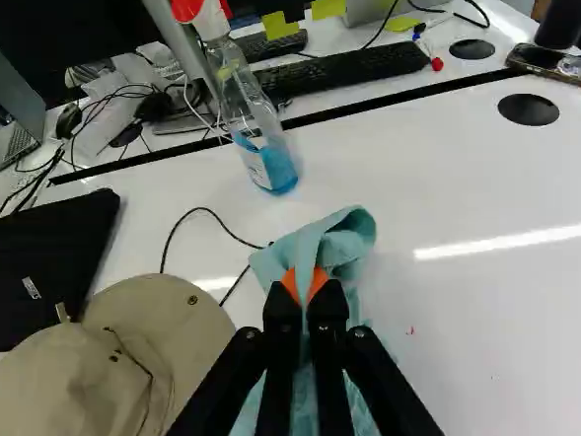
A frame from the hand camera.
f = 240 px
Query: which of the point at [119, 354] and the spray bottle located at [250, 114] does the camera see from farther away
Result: The spray bottle located at [250, 114].
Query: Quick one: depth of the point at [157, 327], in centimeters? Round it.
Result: 30cm.
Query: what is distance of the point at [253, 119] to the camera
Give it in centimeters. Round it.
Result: 31cm.
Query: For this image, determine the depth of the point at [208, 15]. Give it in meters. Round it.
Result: 0.23m.
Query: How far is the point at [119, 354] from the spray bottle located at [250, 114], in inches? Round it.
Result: 12in.
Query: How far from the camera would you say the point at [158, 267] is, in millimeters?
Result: 368mm.
